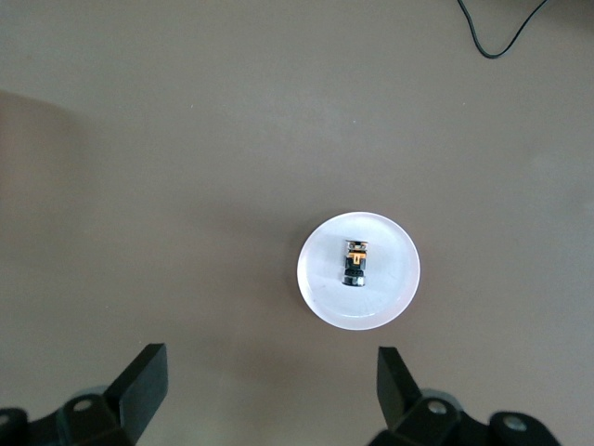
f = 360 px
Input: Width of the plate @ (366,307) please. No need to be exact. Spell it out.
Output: Eighteen centimetres.
